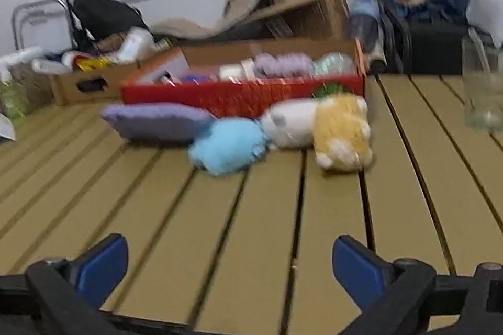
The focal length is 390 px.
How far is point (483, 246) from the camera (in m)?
0.250
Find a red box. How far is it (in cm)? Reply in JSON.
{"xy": [223, 98], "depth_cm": 48.9}
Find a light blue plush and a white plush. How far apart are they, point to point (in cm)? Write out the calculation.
Light blue plush: at (229, 145), depth ≈ 41.4 cm
White plush: at (287, 123), depth ≈ 41.8 cm
Gap in the image plane ≈ 6.7 cm
Depth gap = 41.8 - 41.4 = 0.4 cm
Straight-line distance = √(gap in the image plane² + depth gap²) = √(6.7² + 0.4²) = 6.7 cm
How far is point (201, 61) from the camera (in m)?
0.712
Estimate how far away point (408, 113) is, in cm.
49.0
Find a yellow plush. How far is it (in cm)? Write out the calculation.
Location: (339, 128)
Edge pixels: (313, 136), (370, 130)
Span in pixels = √((370 - 313)² + (136 - 130)²) = 57 px
Actual span ≈ 5.7 cm
Distance = focal length × actual span / span in pixels = 390 × 5.7 / 57 = 39.0 cm
